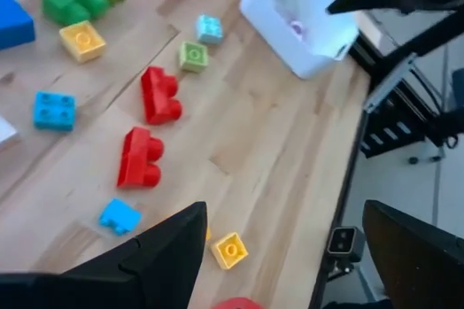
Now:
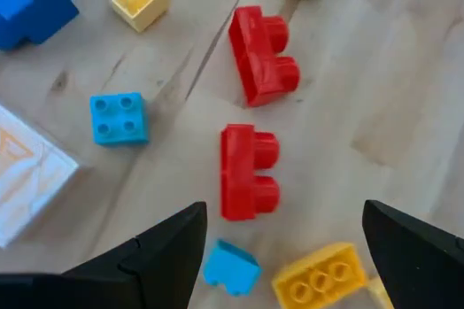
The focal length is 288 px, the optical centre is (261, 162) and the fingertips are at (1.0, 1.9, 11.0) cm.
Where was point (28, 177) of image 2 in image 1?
out of view
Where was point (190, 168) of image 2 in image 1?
[99, 153]
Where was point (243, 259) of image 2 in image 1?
[132, 209]
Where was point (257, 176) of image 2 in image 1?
[147, 162]
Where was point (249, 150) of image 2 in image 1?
[145, 145]
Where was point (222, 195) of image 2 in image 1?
[121, 171]
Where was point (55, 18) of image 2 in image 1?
[18, 38]
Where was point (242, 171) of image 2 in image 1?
[138, 156]
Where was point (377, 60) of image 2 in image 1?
[229, 115]
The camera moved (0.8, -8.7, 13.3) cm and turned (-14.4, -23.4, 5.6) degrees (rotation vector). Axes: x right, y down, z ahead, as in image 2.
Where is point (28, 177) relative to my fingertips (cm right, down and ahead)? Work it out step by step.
Match in image 1: out of view, so can't triangulate
Depth by eye ≈ 17.9 cm
Right of the camera ≈ -14.7 cm
Down from the camera ≈ 1.0 cm
From the fingertips = (right, down, depth) − fingertips = (-14.7, 1.0, 17.9) − (1.0, 1.9, 11.0) = (-15.7, -0.9, 6.9) cm
If I closed now, would that point be between the fingertips? no
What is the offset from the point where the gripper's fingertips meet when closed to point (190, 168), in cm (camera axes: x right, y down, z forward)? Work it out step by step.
Match in image 1: (99, 153)
Lens distortion: small
Without the rotation = (99, 153) rotated by (14.4, 23.4, -5.6) degrees = (225, 93)
Disparity in y = 93 − 168 = -75 px
Pixels from centre = 93 − 162 = -69 px
Depth = (focal length × move down − pixels from centre × move ahead) / disparity = (288 × (-8.7) − (-69) × 13.3) / (-75) = (-2505.6 − (-917.7)) / (-75) = -1587.9 / (-75) = 21.2 cm
Right of the camera = (x − centre x) × depth / focal length = (190 − 261) × 21.2 / 288 = -5.2 cm
Down from the camera = (y − centre y) × depth / focal length = (168 − 162) × 21.2 / 288 = 0.4 cm
From the fingertips = (right, down, depth) − fingertips = (-5.2, 0.4, 21.2) − (1.0, 1.9, 11.0) = (-6.2, -1.5, 10.2) cm
If I closed now, would that point be between the fingertips? no
